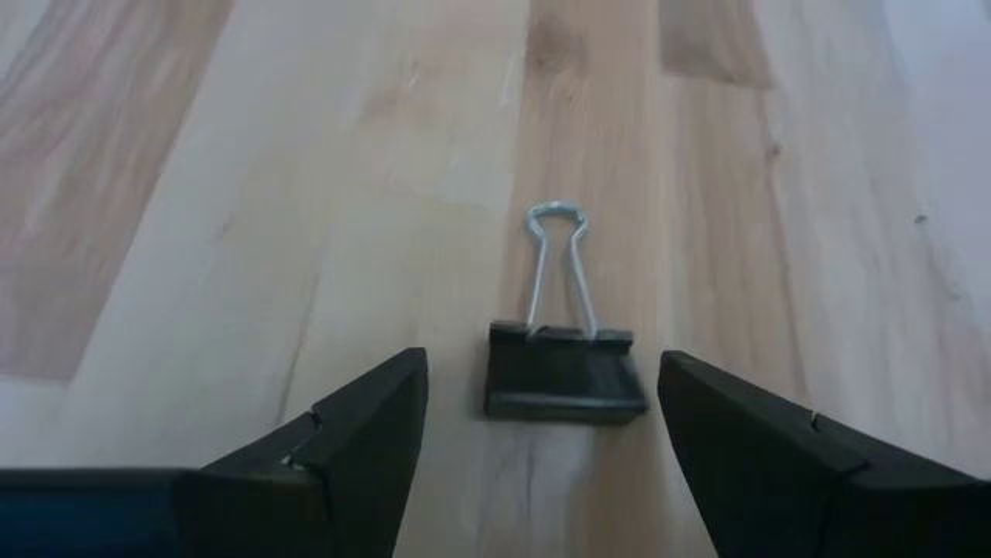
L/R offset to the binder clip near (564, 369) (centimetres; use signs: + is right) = 0.4
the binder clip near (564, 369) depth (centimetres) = 11.2
